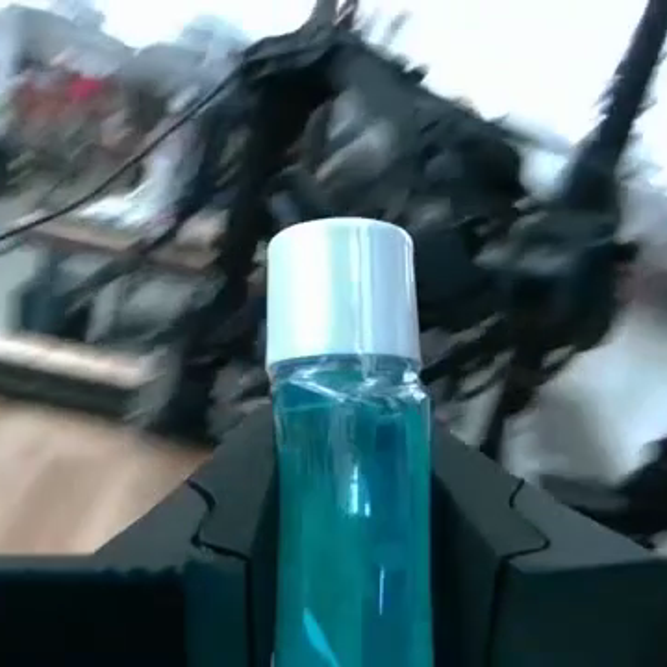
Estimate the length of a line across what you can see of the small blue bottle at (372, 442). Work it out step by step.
True span ≈ 2.1 cm
Opposite edges: (278, 445), (428, 441)
Span in the image = √((428 − 278)² + (445 − 441)²) = 150 px
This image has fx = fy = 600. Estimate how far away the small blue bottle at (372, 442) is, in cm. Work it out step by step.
Distance = focal length × true span ÷ span in the image = 600 × 2.1 ÷ 150 = 8.4 cm
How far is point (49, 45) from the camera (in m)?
4.288
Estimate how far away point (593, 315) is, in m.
0.334
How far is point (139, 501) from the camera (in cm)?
56.1
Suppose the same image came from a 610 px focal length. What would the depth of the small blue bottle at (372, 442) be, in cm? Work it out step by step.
Distance = focal length × true span ÷ span in the image = 610 × 2.1 ÷ 150 = 8.5 cm
